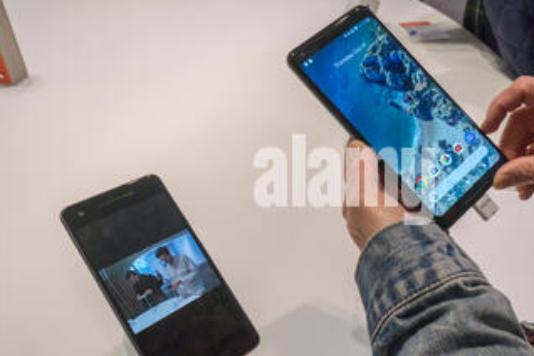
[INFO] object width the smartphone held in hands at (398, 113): 6.9 cm
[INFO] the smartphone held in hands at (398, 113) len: 17.7 cm
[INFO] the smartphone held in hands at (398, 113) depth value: 51.7 cm
